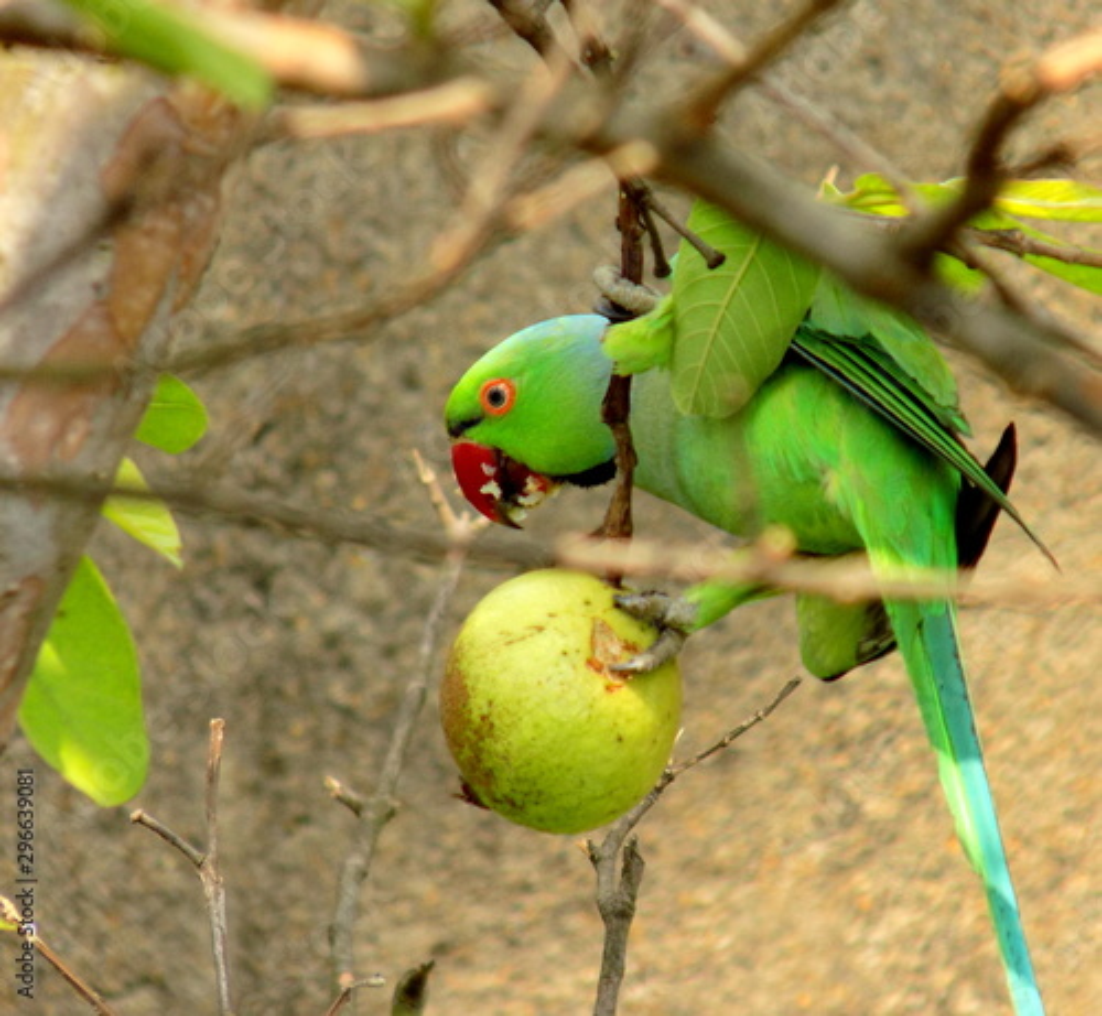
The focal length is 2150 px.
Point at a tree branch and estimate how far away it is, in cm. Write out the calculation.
Position in the image: (397, 746)
Edges: (340, 988), (459, 516)
Span in pixels = √((459 - 340)² + (988 - 516)²) = 487 px
Physical span ≈ 12.0 cm
Distance = focal length · physical span / span in pixels = 2150 · 12.0 / 487 = 53.0 cm
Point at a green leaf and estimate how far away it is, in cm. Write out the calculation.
Position in the image: (89, 695)
Edges: (80, 560), (98, 803)
Span in pixels = √((98 - 80)² + (803 - 560)²) = 244 px
Physical span ≈ 5.9 cm
Distance = focal length · physical span / span in pixels = 2150 · 5.9 / 244 = 52.0 cm
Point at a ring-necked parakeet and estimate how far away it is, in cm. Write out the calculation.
Position in the image: (790, 477)
Edges: (538, 325), (1041, 1006)
Span in pixels = √((1041 - 538)² + (1006 - 325)²) = 847 px
Physical span ≈ 23.2 cm
Distance = focal length · physical span / span in pixels = 2150 · 23.2 / 847 = 58.9 cm
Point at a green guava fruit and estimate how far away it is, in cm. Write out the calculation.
Position in the image: (556, 704)
Edges: (525, 576), (587, 829)
Span in pixels = √((587 - 525)² + (829 - 576)²) = 260 px
Physical span ≈ 6.0 cm
Distance = focal length · physical span / span in pixels = 2150 · 6.0 / 260 = 49.6 cm
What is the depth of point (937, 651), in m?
0.575
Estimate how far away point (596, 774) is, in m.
0.496
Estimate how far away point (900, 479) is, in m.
0.590
